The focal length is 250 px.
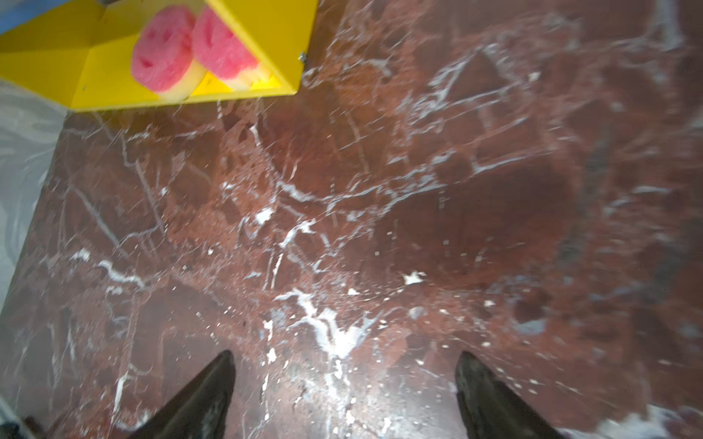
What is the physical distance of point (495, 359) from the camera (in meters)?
0.16

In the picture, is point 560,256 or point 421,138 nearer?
point 560,256

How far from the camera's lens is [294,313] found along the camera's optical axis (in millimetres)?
223

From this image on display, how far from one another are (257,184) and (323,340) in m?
0.16

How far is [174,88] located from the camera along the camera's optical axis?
31.0cm

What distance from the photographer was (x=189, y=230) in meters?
0.29

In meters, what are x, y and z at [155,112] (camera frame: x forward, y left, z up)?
(0.368, 0.277, 0.152)

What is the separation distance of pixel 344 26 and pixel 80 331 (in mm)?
506

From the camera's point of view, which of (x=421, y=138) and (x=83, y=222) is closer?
(x=421, y=138)

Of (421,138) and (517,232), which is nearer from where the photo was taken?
(517,232)

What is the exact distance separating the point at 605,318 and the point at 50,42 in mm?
794

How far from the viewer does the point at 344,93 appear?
244mm

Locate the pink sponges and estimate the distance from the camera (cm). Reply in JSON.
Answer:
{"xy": [161, 60], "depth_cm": 29.2}

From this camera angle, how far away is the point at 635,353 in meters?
0.14

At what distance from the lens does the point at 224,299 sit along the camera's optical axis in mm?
256

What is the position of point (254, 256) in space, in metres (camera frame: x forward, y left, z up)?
(0.251, 0.089, -0.033)

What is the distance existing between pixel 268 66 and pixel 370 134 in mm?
114

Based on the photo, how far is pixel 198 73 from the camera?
1.016ft
